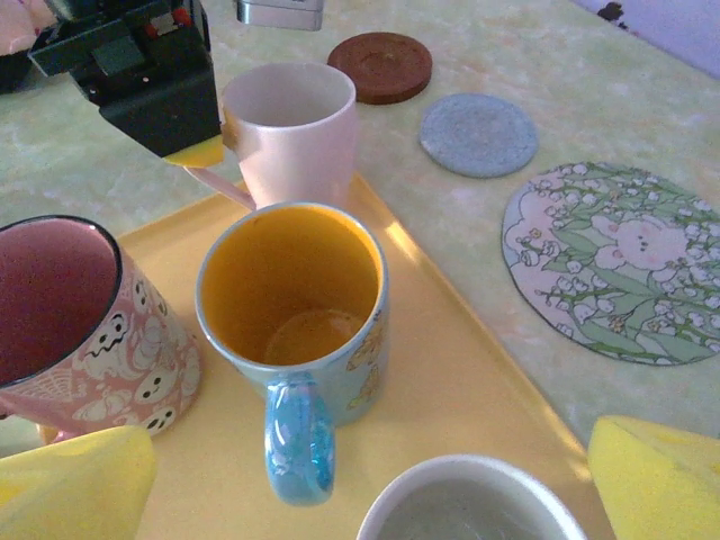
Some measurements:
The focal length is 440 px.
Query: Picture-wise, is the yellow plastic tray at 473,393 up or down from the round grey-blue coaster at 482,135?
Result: down
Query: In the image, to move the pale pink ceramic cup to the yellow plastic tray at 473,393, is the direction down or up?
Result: down
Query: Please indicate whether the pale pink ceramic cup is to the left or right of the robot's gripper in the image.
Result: left
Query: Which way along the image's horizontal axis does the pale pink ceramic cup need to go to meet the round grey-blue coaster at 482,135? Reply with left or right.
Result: right
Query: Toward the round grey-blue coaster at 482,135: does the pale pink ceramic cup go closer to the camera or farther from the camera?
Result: farther
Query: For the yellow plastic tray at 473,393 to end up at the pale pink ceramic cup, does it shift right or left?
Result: left
